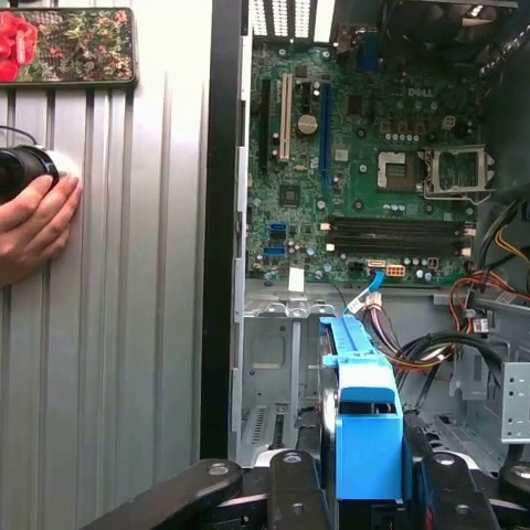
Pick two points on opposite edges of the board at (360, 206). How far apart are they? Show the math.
Physical span ≈ 21.8 cm
Edges: (357, 281), (367, 72)
Span in pixels = √((367 - 357)² + (281 - 72)²) = 209 px
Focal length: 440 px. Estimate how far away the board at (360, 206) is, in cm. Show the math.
Depth = focal length × physical span / span in pixels = 440 × 21.8 / 209 = 45.9 cm
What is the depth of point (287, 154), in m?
0.442
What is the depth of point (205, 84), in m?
0.459
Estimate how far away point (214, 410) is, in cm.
29.6
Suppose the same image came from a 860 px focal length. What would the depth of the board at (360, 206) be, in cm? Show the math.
Depth = focal length × physical span / span in pixels = 860 × 21.8 / 209 = 89.7 cm
